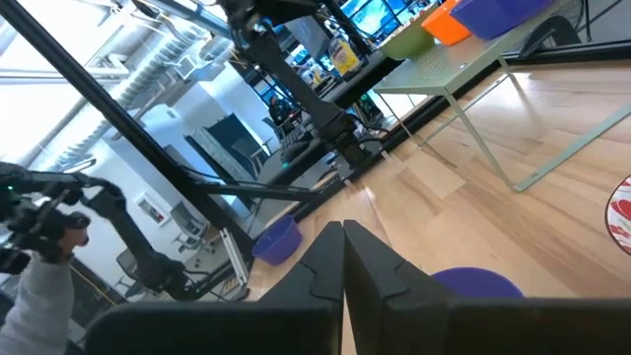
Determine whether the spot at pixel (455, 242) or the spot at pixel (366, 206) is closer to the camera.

In the depth comparison of the spot at pixel (455, 242) and the spot at pixel (366, 206), the closer one is the spot at pixel (455, 242).

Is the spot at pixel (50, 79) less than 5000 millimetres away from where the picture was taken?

yes

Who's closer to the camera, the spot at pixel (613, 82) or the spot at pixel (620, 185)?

In this photo, of the spot at pixel (613, 82) and the spot at pixel (620, 185), the one closer to the camera is the spot at pixel (620, 185).

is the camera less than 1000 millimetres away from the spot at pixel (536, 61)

yes

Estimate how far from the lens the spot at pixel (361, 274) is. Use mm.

Looking through the camera, the spot at pixel (361, 274) is about 79 millimetres away.

